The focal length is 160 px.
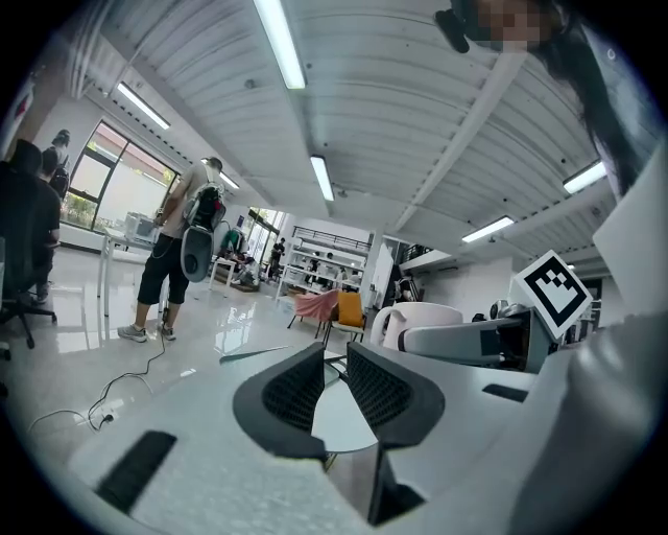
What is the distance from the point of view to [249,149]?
2352 mm

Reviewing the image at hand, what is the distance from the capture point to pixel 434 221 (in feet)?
10.362

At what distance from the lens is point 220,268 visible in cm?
395.5

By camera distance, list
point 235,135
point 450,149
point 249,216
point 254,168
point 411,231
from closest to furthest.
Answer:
point 450,149
point 235,135
point 254,168
point 411,231
point 249,216

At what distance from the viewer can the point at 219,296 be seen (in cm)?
275.6

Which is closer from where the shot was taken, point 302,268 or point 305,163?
point 305,163

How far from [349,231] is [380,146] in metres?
3.687

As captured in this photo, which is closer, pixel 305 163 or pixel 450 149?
pixel 450 149

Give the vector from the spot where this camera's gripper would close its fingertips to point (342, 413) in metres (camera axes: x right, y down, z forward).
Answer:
(0.015, 0.329, 0.212)

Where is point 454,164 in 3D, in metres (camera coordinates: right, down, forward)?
(1.637, -1.390, 1.611)

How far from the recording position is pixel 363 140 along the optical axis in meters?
1.784

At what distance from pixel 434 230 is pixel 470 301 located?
274.8 cm

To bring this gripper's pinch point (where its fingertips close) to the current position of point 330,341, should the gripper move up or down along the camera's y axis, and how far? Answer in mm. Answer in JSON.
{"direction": "down", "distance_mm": 1167}

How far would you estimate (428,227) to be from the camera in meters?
3.529

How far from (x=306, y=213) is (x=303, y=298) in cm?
288.5

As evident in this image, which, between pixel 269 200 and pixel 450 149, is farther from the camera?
pixel 269 200

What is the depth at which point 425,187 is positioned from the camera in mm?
2138

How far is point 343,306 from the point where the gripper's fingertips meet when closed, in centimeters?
211.6

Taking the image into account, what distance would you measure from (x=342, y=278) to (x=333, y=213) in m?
1.902

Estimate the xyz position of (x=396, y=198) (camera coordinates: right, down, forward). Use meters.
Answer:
(1.224, -1.358, 2.859)

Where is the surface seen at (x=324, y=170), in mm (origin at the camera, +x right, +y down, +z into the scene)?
(-151, -1434, 2146)

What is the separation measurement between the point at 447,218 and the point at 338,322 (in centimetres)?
307.1

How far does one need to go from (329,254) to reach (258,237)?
2.796 m

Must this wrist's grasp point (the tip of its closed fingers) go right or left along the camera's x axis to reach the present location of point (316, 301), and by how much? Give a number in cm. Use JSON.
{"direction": "left", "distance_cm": 28.4}

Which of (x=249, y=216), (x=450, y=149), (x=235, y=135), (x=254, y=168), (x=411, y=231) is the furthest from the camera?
(x=249, y=216)

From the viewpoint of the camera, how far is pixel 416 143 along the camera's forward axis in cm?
155.9

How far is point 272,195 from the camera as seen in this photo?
4.184 m
